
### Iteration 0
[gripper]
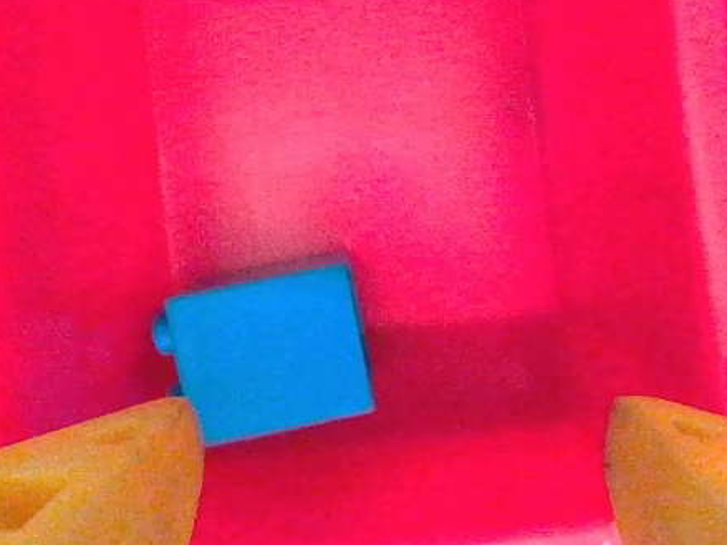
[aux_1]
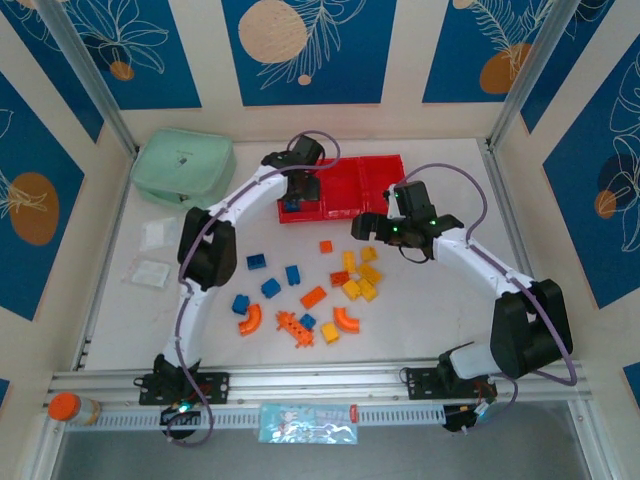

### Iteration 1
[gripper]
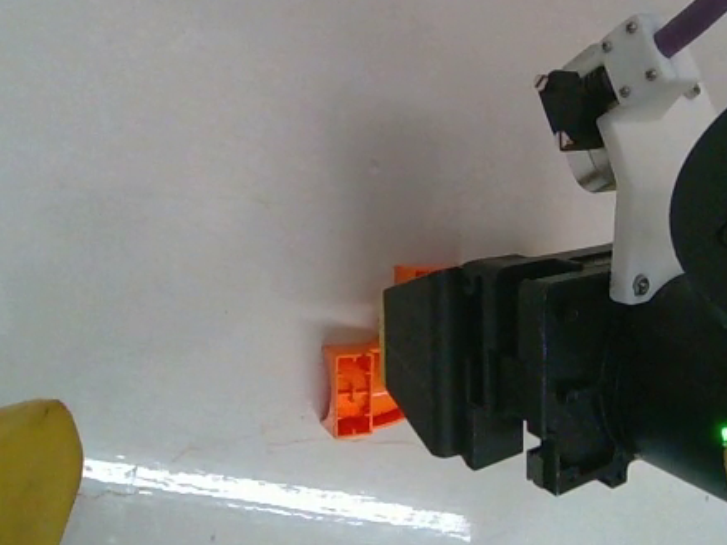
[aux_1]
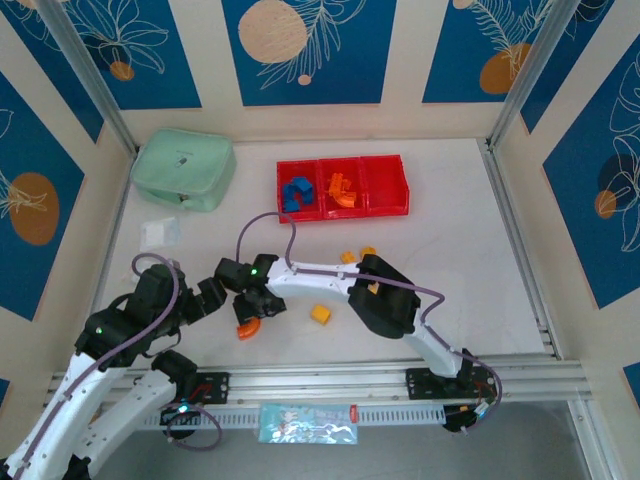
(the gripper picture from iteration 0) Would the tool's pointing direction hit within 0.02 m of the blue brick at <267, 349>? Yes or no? no
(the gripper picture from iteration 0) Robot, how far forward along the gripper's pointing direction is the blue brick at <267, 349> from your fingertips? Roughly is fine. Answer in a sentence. For the fingertips to be even with the blue brick at <267, 349>, the arm must advance 0.04 m.
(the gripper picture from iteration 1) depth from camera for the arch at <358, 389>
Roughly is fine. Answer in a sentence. From where the picture was taken, the arch at <358, 389> is about 0.25 m away.
